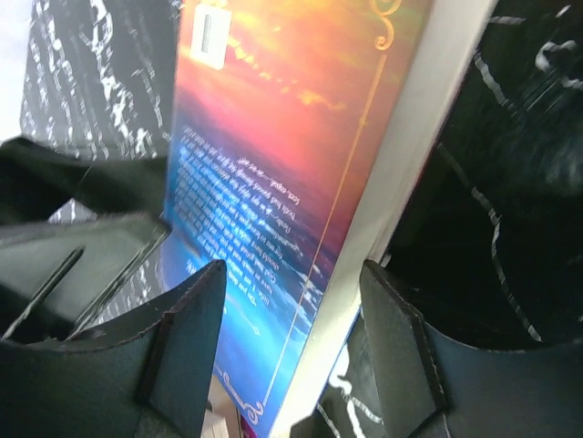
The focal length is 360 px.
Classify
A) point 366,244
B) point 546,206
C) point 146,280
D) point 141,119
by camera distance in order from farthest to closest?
point 146,280 > point 141,119 > point 366,244 > point 546,206

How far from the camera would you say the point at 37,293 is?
155 mm

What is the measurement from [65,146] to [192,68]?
1.382 ft

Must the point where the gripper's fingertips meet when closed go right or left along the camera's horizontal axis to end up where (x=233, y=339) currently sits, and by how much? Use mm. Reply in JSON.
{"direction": "left", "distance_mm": 30}

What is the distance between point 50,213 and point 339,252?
20.0 cm

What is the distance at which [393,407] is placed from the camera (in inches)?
3.80

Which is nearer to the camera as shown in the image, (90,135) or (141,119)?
(141,119)

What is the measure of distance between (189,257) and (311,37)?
13.7 centimetres

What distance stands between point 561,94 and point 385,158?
51 millimetres

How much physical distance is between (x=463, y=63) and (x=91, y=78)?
1.286ft

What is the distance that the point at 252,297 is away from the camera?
16.5 cm

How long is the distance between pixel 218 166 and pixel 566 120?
0.135m

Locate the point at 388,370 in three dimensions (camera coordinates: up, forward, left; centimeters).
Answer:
(-4.2, 10.1, -2.7)

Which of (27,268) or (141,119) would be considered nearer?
(27,268)

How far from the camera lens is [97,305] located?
6.36 inches

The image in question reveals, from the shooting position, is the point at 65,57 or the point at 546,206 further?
the point at 65,57

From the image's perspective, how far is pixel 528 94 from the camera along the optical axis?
0.105 meters

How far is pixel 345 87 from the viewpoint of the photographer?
11.2 cm

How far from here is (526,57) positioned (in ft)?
0.340

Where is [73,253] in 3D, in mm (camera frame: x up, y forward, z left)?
(-13, 151, 95)

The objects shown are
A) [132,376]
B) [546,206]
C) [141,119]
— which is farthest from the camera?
[141,119]

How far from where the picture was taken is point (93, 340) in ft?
0.227

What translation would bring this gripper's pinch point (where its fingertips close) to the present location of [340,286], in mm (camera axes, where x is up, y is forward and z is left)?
(-5, -14, -19)

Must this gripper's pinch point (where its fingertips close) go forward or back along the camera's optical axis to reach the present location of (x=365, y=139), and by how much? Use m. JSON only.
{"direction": "back", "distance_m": 0.040}

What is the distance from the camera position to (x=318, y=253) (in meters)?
0.131

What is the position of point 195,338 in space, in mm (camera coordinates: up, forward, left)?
(-34, 105, 29)

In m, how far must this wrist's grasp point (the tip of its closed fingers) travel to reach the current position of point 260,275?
0.017
